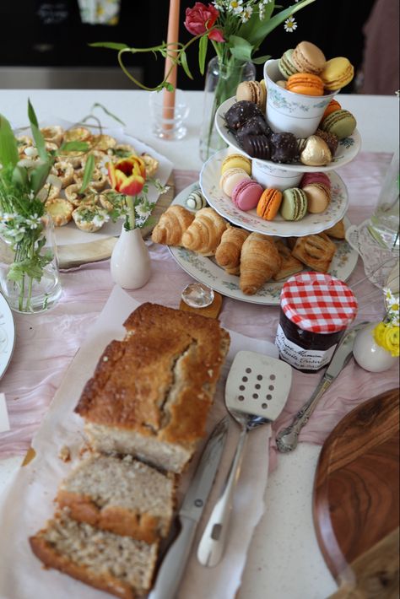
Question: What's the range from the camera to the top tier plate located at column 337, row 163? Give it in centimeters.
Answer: about 97.1 centimeters

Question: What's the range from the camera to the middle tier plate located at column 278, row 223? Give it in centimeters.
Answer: about 100.8 centimeters

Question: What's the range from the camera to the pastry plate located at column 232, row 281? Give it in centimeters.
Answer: about 103.6 centimeters

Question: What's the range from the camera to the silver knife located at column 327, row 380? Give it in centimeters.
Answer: about 94.9 centimeters

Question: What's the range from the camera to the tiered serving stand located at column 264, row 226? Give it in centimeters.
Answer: about 99.4 centimeters

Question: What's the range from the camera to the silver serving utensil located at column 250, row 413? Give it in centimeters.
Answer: about 89.3 centimeters

